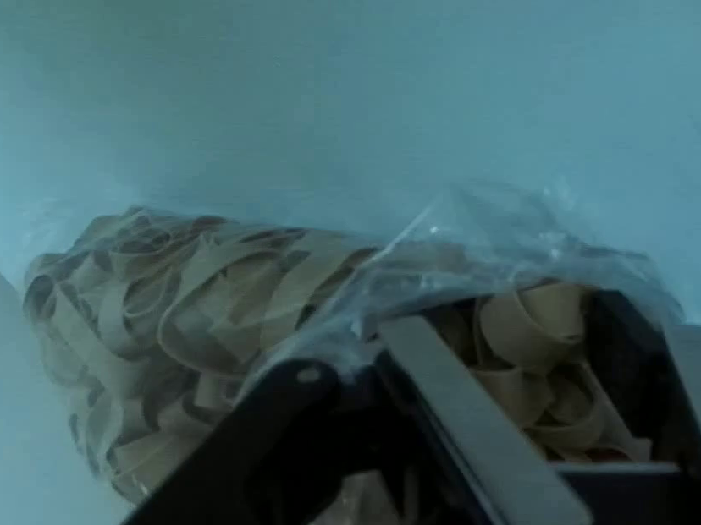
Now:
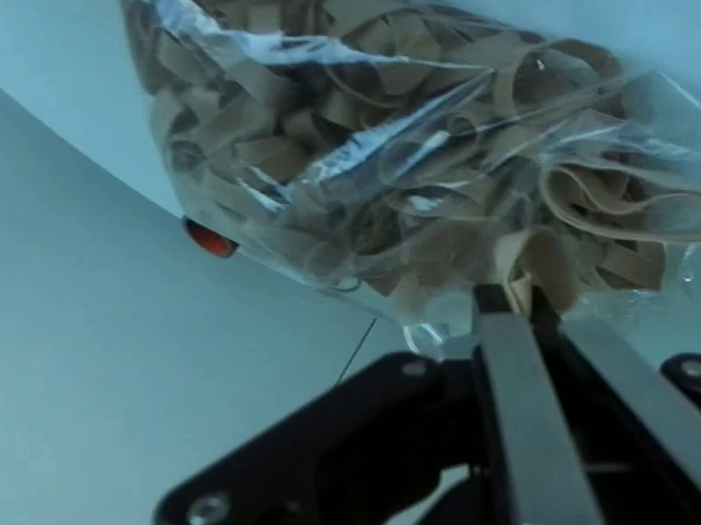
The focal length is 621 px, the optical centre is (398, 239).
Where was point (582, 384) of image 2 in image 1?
on the gripper
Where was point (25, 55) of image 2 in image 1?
out of view
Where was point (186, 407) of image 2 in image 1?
out of view
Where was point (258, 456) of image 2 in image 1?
on the gripper
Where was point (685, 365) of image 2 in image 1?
on the gripper
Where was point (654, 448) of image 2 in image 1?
on the gripper
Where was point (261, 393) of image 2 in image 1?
out of view
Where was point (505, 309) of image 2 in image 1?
on the gripper
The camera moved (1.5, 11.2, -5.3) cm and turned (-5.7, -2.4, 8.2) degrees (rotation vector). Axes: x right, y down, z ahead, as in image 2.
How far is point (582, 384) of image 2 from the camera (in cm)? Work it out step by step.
Same point in image 1: it moves with the camera, so can't triangulate
Estimated depth ≈ 12.3 cm
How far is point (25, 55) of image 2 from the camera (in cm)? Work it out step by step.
Same point in image 1: out of view, so can't triangulate
Estimated depth ≈ 47.3 cm
